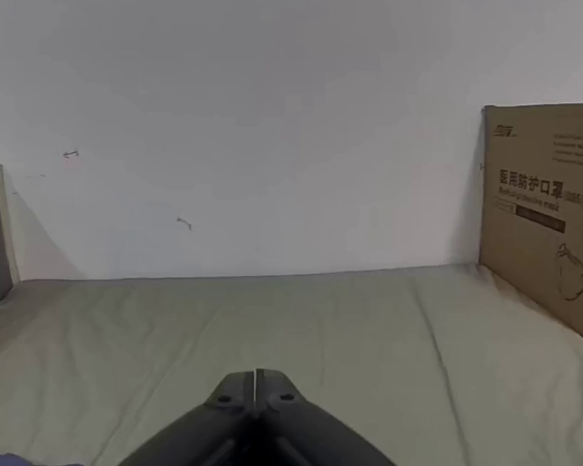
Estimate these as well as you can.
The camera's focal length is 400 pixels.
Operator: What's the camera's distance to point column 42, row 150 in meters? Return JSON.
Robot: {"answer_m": 1.027}
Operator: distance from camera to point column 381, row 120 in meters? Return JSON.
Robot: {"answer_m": 1.113}
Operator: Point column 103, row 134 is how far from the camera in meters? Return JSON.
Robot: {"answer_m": 1.039}
